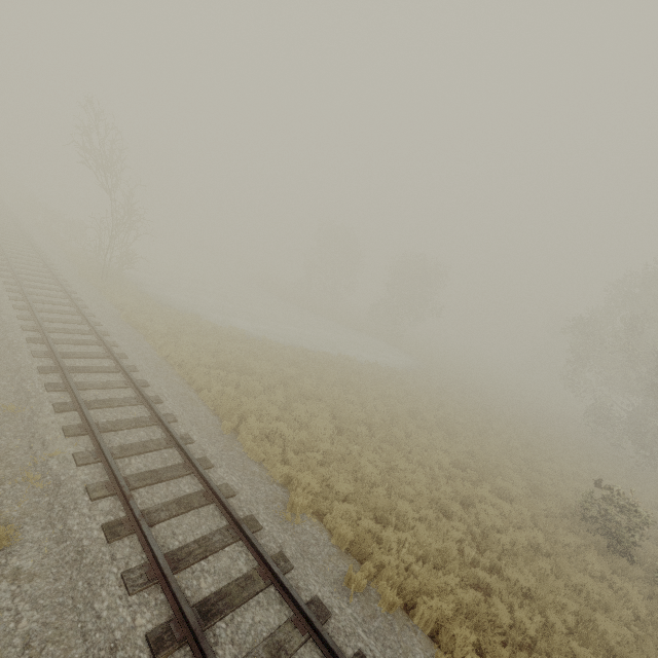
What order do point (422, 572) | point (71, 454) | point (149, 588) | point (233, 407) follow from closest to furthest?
point (149, 588)
point (71, 454)
point (422, 572)
point (233, 407)

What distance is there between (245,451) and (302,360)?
11.2m

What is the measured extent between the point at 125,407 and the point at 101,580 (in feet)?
15.7

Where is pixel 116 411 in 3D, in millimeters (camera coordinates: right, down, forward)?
(-5525, 2154, 8562)

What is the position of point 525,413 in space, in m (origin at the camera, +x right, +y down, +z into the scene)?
(16.95, 7.30, 28.33)

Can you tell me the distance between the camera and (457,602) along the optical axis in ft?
23.7

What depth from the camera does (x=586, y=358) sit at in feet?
92.2

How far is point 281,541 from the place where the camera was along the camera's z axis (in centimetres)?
665

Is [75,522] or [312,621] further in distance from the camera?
[75,522]

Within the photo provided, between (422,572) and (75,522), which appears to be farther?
(422,572)

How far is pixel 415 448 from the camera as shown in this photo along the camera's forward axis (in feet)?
46.6

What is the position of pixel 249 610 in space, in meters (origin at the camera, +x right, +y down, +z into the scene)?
(-1.26, 4.45, 5.20)

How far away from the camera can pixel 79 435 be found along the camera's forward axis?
24.0 feet

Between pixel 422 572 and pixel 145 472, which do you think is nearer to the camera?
pixel 145 472

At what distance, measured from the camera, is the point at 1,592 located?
446 cm

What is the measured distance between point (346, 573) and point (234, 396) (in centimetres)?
716

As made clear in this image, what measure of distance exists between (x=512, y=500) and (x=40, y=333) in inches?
712

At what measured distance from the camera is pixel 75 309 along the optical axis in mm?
13781

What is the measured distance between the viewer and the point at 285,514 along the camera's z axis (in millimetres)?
7383

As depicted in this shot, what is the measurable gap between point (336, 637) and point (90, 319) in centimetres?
1388

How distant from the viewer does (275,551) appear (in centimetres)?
636

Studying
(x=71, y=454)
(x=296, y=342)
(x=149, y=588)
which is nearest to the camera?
(x=149, y=588)
